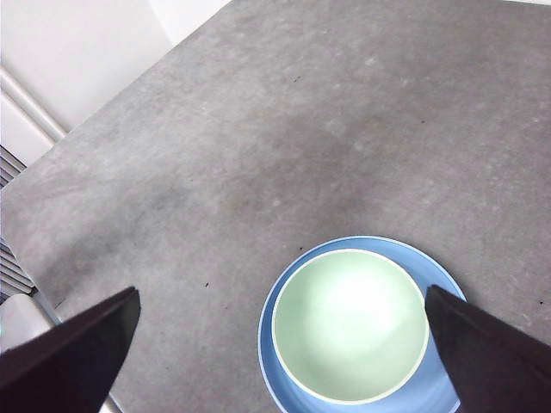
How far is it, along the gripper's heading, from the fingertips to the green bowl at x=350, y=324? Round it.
22 centimeters

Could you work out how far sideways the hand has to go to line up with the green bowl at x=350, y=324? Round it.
Right: 7 centimeters

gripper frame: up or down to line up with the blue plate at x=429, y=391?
Down

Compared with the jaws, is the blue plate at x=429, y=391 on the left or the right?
Right

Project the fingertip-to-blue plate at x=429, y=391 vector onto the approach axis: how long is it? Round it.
15 centimeters

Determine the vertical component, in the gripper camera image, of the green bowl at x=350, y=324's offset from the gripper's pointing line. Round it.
Down: 18 centimeters

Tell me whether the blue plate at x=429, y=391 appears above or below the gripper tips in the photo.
Below

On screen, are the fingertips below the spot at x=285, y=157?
Yes

